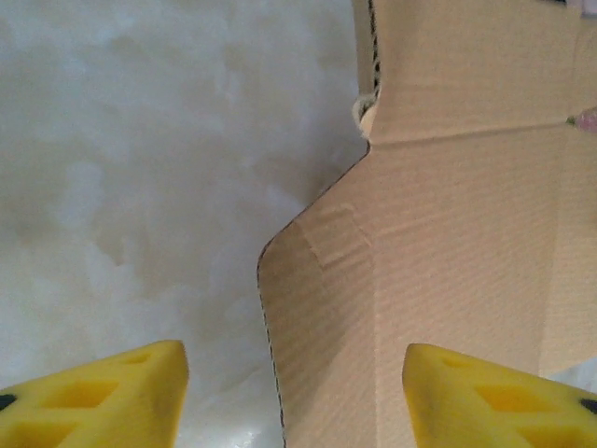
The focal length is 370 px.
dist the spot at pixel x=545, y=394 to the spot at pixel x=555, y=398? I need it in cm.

Just about 0.2 centimetres.

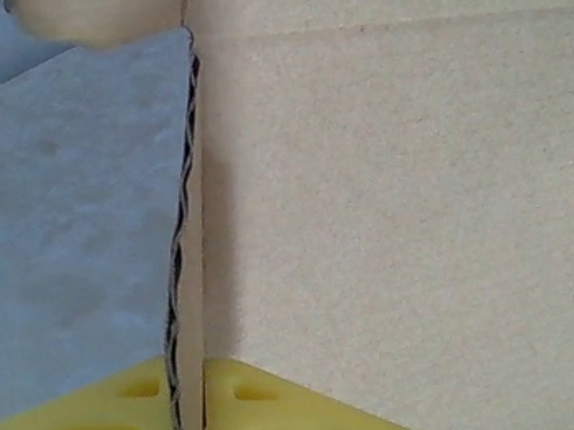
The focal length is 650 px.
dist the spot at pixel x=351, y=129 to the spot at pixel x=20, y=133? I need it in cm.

Just about 34.2 centimetres.

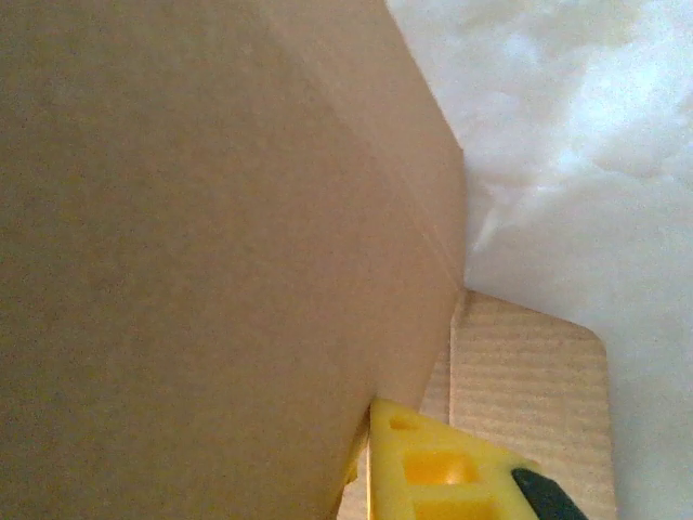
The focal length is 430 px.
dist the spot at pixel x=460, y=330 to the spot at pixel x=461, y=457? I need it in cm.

Just about 8.1 centimetres.

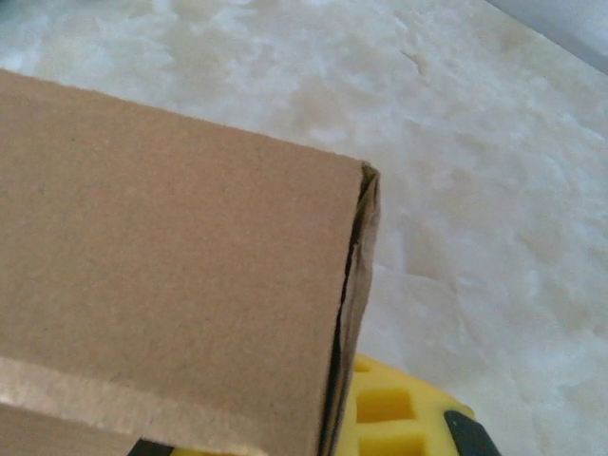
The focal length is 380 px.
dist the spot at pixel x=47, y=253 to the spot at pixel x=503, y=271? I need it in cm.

Just about 23.6 centimetres.

